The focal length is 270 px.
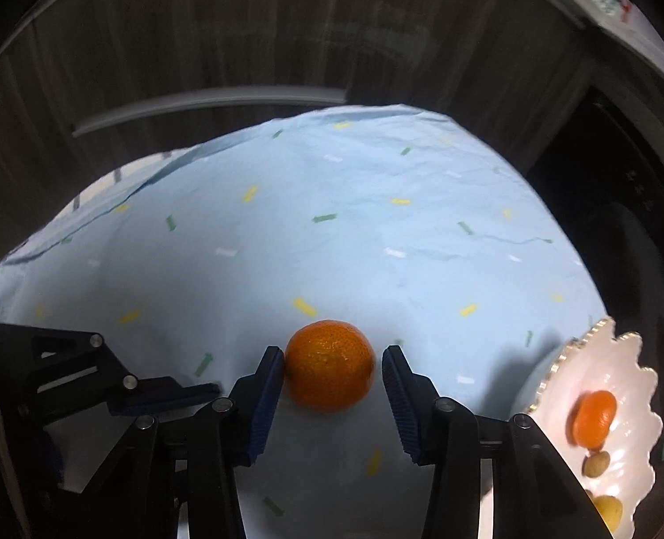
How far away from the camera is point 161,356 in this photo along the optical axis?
0.130 meters

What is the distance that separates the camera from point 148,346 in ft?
0.428

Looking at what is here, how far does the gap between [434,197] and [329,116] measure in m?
0.124

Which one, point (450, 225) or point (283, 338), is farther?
point (450, 225)

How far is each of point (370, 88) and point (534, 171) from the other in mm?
367

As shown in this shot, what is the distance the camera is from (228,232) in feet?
0.555

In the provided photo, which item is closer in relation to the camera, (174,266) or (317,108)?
(174,266)

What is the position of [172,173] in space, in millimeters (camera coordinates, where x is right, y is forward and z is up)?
(-130, 185, 80)

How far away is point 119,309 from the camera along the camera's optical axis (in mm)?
135

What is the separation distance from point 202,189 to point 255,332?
11.6 centimetres

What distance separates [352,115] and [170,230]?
0.195 metres

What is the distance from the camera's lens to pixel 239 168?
19.3cm

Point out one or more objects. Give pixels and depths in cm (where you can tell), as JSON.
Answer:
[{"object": "mandarin", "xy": [594, 419]}, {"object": "large orange", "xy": [329, 365], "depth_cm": 11.0}, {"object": "small brown fruit", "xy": [596, 464]}, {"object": "white scalloped dish", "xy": [616, 362]}, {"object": "yellow fruit", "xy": [607, 510]}]

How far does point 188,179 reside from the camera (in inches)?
7.24

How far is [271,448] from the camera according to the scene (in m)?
0.118

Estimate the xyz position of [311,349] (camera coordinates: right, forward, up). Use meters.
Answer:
(-0.009, 0.113, -0.034)

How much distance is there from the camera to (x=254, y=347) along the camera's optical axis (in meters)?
0.141
